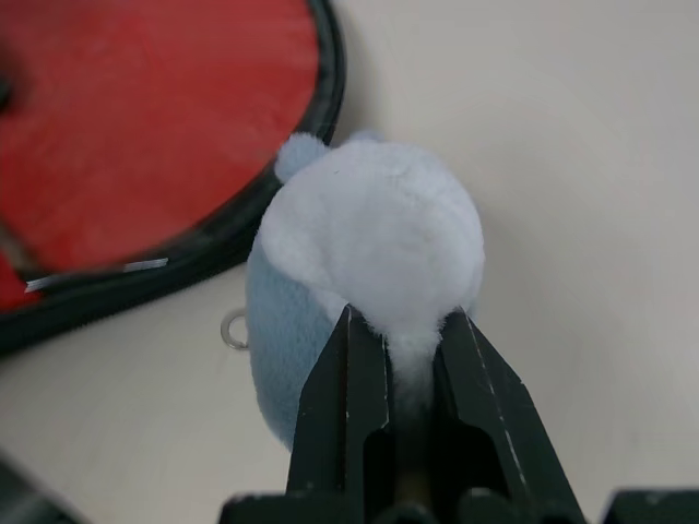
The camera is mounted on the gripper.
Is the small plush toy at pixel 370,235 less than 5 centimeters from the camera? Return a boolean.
False
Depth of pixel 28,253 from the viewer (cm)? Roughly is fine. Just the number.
17
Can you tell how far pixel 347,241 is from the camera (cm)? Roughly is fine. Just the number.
8
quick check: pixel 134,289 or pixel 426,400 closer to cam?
pixel 426,400
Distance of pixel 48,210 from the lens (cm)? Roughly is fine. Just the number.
18
